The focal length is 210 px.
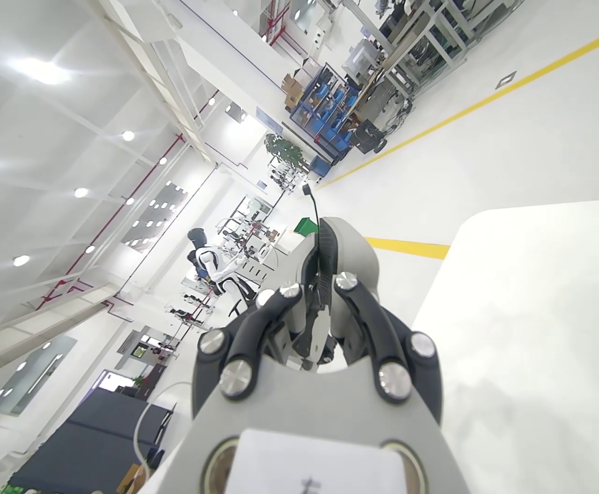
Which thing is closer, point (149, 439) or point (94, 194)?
point (149, 439)

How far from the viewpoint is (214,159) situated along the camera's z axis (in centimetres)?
682.7

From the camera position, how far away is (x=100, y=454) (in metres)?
2.695

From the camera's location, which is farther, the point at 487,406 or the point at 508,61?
the point at 508,61

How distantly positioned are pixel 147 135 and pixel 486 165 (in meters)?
7.163

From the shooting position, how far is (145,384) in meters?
4.919

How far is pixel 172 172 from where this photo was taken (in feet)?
21.289

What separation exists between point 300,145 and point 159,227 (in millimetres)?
5013

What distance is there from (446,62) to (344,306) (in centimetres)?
415.6

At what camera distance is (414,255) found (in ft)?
4.805

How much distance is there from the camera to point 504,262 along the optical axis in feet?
1.118

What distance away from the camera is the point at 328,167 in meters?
5.187

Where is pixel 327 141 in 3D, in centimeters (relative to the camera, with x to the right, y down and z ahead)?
(22.1, -202.5, 467.1)

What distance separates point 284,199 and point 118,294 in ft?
18.179

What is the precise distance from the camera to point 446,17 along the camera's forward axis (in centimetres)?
273.9

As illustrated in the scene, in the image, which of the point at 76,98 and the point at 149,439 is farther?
the point at 76,98

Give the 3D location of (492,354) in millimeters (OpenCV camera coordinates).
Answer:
(238, 168, 284)
